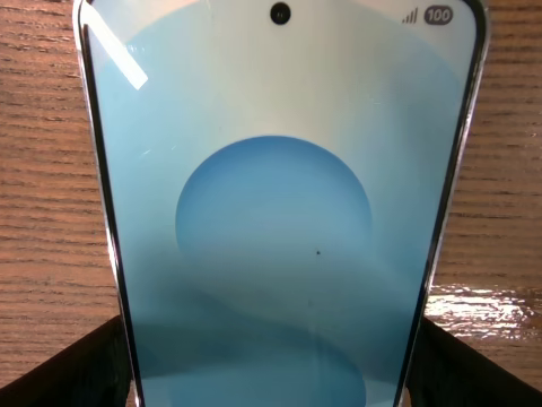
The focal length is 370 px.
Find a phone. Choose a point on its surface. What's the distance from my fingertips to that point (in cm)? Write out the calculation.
Where the fingertips would meet: at (269, 334), depth ≈ 9.5 cm
Phone: at (280, 109), depth ≈ 7.1 cm
Ahead = object depth − fingertip depth = 7.1 − 9.5 = -2.4 cm
Right of the fingertips ≈ 0.2 cm
Down from the fingertips ≈ -5.2 cm
Distance = √(ahead² + right² + down²) = √((-2.4)² + 0.2² + (-5.2)²) = 5.7 cm
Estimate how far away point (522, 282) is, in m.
0.092
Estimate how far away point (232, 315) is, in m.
0.086
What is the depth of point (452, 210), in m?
0.084
